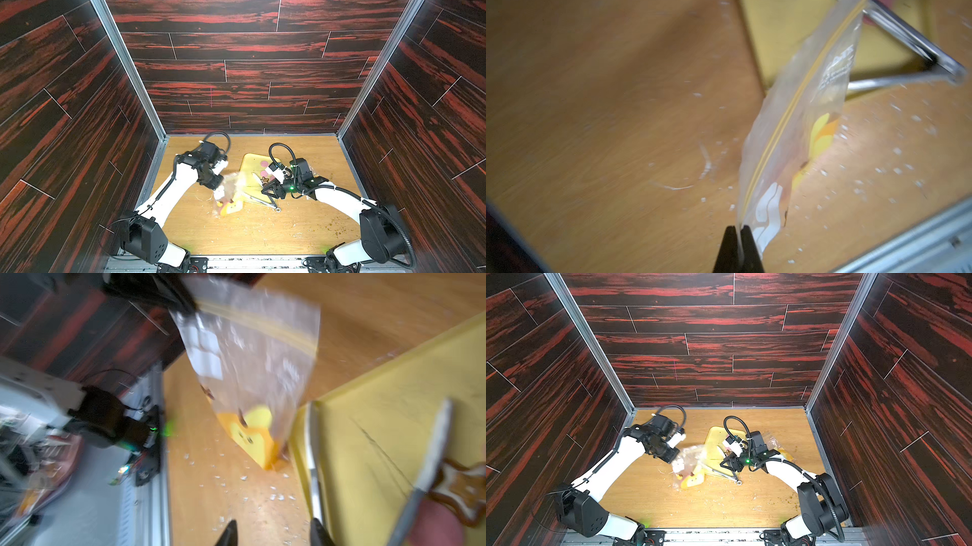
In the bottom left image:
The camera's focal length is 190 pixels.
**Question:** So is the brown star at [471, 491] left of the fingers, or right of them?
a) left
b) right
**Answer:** b)

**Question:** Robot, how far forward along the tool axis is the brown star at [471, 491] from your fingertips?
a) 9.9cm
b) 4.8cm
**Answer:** b)

